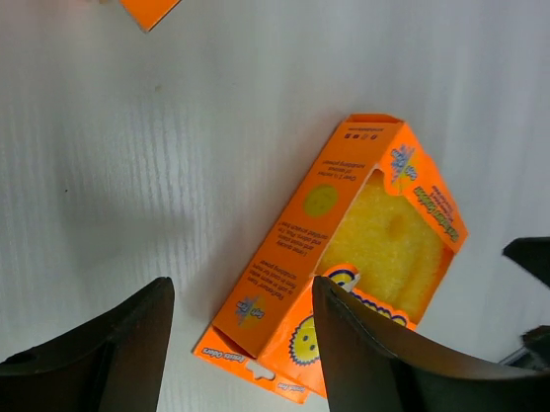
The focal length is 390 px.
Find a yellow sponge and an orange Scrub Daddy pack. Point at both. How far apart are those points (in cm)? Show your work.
Yellow sponge: at (382, 236), depth ≈ 19.4 cm
Orange Scrub Daddy pack: at (370, 221), depth ≈ 18.6 cm
Gap in the image plane ≈ 1.1 cm
Depth gap = 19.4 - 18.6 = 0.8 cm
Total distance = sqrt(gap in the image plane^2 + depth gap^2) = sqrt(1.1^2 + 0.8^2) = 1.4 cm
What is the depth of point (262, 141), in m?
0.189
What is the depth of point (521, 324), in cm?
43.7
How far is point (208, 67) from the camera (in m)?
0.166
